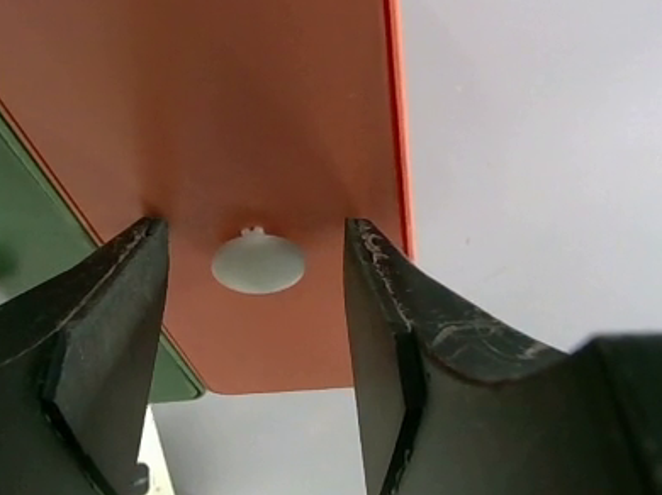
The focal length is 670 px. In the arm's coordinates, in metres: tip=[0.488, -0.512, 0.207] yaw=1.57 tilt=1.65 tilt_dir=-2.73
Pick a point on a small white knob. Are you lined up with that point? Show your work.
Small white knob: at (255, 260)
Going straight down, the gripper lands at: (236, 233)
Offset right in the image ≈ 0.004 m
Offset up in the image ≈ -0.006 m
Image right, in the arm's axes = (cos(yaw), sin(yaw)) = (cos(1.57), sin(1.57)) = (0.001, 1.000)
Image up, in the arm's axes = (-sin(yaw), cos(yaw)) = (-1.000, 0.001)
Move = offset right × image right + offset up × image up = 0.004 × (0.001, 1.000) + (-0.006) × (-1.000, 0.001) = (0.006, 0.004) m
Goal = tip + move = (0.488, -0.512) + (0.006, 0.004) = (0.494, -0.508) m
Length of the move = √(0.006² + 0.004²) = 0.007 m
Lined up (within 0.02 m)? 0.007 < 0.02, so yes
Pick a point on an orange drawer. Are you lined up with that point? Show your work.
Orange drawer: at (172, 33)
Going straight down, the gripper lands at: (236, 233)
Offset right in the image ≈ -0.053 m
Offset up in the image ≈ -0.024 m (measured parallel to the ground, though from here the point appears above the landing spot)
Image right, in the arm's axes = (cos(yaw), sin(yaw)) = (cos(1.57), sin(1.57)) = (0.001, 1.000)
Image up, in the arm's axes = (-sin(yaw), cos(yaw)) = (-1.000, 0.001)
Move = offset right × image right + offset up × image up = -0.053 × (0.001, 1.000) + (-0.024) × (-1.000, 0.001) = (0.024, -0.053) m
Goal = tip + move = (0.488, -0.512) + (0.024, -0.053) = (0.512, -0.565) m
Length of the move = √(0.024² + (-0.053)²) = 0.058 m
Lined up (within 0.02 m)? 0.058 ≥ 0.02, so no
